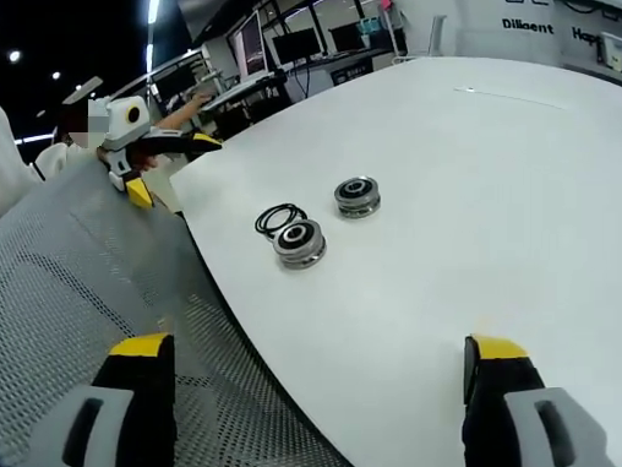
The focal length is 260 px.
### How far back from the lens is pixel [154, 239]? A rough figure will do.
Around 10 in

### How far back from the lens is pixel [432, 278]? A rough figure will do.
Around 6 in

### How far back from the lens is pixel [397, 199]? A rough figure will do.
Around 9 in

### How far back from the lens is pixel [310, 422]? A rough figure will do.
Around 5 in

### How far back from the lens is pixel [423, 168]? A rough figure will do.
Around 10 in

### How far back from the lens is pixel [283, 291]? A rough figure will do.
Around 8 in

